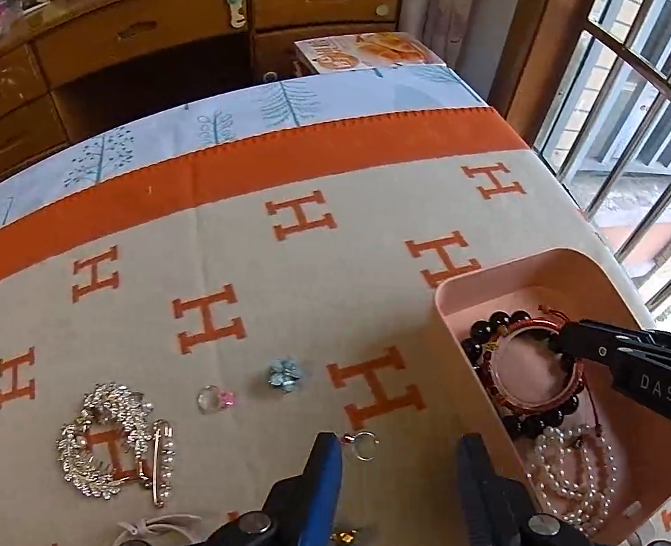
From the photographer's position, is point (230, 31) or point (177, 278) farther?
point (230, 31)

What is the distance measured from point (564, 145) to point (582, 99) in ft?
0.42

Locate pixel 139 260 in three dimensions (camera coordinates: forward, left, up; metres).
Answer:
(0.300, 0.153, 0.014)

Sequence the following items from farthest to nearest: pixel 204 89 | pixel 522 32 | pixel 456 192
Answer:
pixel 204 89 → pixel 522 32 → pixel 456 192

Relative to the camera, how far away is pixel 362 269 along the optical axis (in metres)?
0.29

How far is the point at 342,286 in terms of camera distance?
282 mm

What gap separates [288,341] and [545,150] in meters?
0.86

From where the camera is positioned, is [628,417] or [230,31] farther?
[230,31]

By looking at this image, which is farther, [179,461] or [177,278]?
[177,278]

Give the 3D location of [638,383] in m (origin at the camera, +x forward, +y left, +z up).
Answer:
(0.124, -0.115, -0.039)

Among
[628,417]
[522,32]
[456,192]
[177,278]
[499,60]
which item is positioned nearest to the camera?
[628,417]

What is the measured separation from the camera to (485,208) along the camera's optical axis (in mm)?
327

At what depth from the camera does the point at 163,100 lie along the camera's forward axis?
92.0 centimetres

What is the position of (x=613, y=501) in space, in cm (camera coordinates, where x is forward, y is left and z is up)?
(18.2, -16.8, -13.4)

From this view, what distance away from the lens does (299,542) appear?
0.07 meters

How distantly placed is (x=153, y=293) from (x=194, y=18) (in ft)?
2.49

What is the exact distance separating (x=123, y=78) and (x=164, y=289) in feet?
2.72

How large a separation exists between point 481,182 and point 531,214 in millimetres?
52

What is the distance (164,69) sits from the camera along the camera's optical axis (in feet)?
2.75

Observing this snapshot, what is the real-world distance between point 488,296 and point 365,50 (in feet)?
2.05

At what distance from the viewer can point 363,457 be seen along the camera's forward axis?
0.21 metres

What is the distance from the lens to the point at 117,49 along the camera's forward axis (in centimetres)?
73.8

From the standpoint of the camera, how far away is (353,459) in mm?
216
